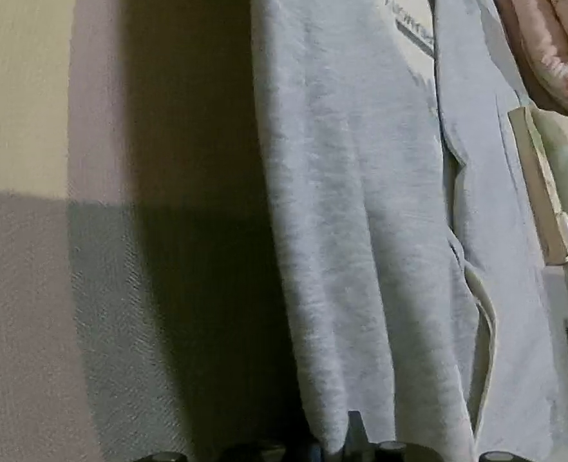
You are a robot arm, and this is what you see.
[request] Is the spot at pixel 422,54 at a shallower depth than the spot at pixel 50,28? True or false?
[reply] false
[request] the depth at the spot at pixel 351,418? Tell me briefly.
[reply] I'd say 12.2 centimetres.
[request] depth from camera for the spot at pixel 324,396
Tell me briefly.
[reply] Maybe 11.8 centimetres.
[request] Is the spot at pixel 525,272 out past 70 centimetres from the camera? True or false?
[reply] false
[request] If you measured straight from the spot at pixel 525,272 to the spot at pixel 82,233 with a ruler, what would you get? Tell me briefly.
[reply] They're about 46.0 centimetres apart.
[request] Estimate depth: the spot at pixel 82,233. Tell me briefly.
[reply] Looks like 13.8 centimetres.
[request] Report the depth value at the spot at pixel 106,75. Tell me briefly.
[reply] The depth is 16.1 centimetres.
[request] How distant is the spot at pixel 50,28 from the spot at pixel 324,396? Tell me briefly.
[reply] I'd say 15.4 centimetres.
